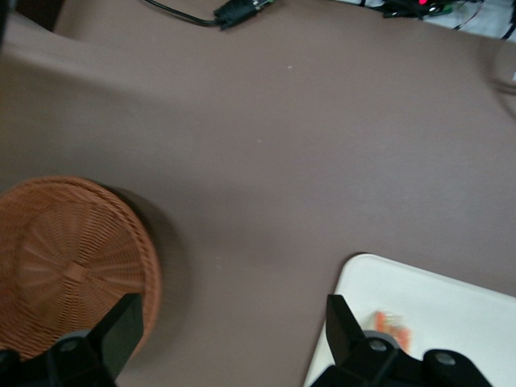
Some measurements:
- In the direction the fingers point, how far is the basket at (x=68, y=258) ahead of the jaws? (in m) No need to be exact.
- 0.30 m
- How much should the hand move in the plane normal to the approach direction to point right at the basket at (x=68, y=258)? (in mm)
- 279 mm left, 91 mm down
